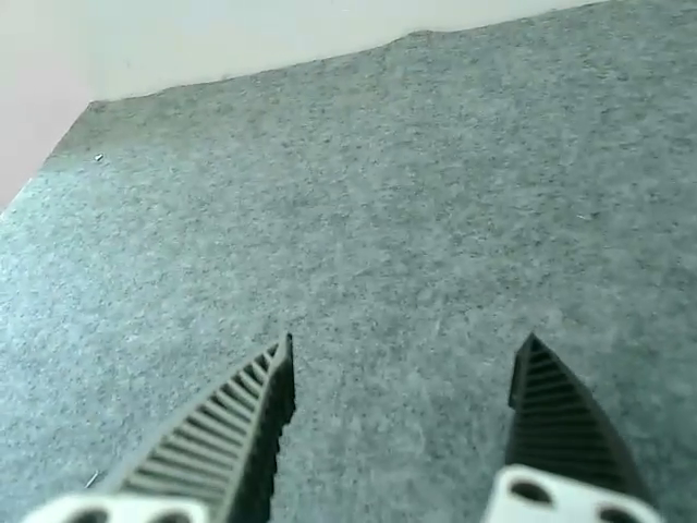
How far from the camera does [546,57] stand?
14.16 inches

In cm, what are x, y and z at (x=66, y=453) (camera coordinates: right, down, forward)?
(-14.7, 10.1, 25.9)

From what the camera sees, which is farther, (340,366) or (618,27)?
(618,27)

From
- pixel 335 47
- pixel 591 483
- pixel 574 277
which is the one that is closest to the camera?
pixel 591 483

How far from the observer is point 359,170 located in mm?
336

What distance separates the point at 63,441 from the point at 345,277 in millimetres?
176

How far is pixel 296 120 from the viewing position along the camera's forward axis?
0.396 m

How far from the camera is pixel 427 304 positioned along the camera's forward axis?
25.4 centimetres

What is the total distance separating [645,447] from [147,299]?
10.86 inches

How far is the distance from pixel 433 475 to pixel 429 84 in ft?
0.930

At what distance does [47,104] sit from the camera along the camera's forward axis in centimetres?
54.7

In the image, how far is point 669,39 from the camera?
1.100 feet

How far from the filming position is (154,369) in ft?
0.910

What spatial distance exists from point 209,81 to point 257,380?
0.454m

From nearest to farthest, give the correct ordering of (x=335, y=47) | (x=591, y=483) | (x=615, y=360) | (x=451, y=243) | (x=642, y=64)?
(x=591, y=483)
(x=615, y=360)
(x=451, y=243)
(x=642, y=64)
(x=335, y=47)

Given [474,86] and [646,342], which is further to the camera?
[474,86]

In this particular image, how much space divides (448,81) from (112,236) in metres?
0.277

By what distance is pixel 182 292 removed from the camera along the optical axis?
1.015 ft

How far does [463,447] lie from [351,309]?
0.298 ft

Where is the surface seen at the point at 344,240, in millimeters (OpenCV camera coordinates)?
(-1, -13, 299)

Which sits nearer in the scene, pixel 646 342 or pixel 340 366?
pixel 646 342

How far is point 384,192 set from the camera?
0.316 meters

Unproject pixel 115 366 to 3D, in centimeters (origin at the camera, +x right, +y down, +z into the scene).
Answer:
(-13.3, 6.1, 28.7)
